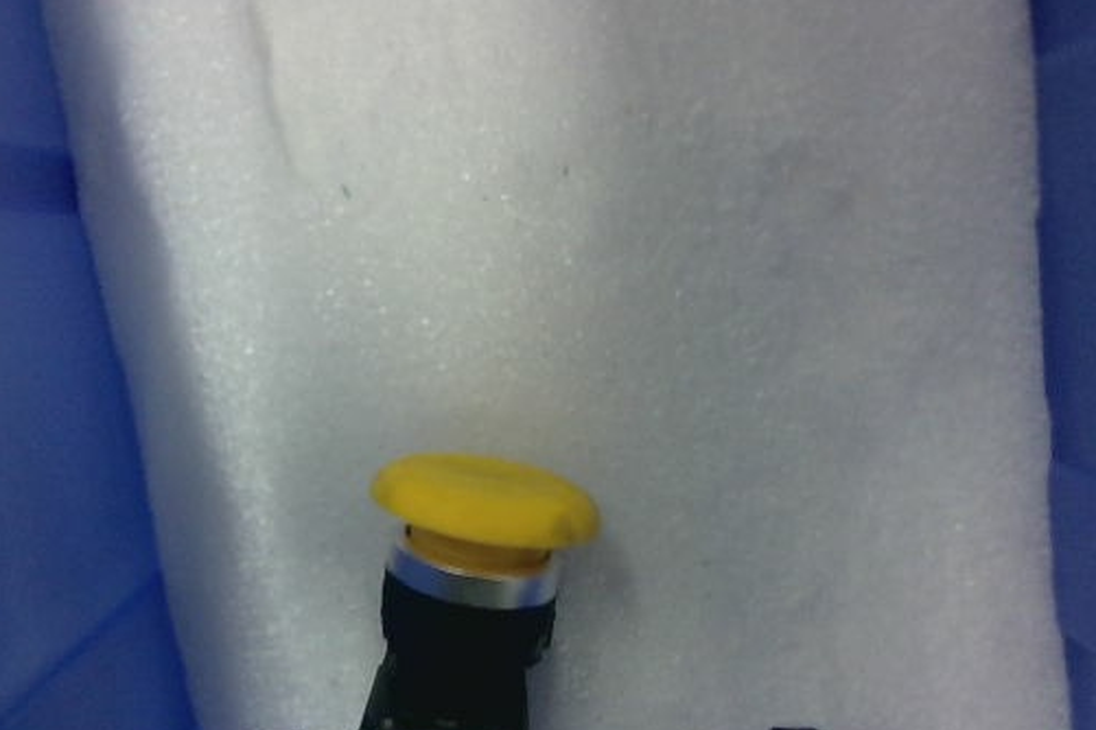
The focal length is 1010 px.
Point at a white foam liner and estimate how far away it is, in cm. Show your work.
Pixel: (733, 324)
Opposite edges: (137, 427), (1041, 373)
Size in the image = sqrt((1041 - 137)^2 + (427 - 373)^2) = 906 px
True size ≈ 16.7 cm
Distance from the camera = focal length * true size / size in the image = 1010 * 16.7 / 906 = 18.6 cm
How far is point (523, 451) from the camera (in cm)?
19.0
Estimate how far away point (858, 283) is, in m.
0.182
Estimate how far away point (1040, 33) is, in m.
0.172
